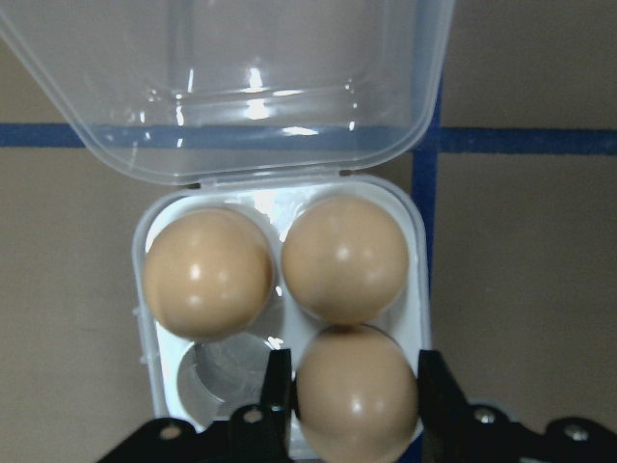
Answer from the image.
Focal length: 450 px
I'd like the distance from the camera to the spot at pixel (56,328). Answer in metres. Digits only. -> 0.20
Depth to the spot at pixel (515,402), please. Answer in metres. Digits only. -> 0.19
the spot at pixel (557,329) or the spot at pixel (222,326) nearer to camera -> spot at pixel (222,326)
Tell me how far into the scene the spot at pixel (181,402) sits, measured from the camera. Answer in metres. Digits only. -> 0.17
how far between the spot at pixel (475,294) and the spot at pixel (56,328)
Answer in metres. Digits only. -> 0.19
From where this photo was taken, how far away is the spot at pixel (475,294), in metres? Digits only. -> 0.19
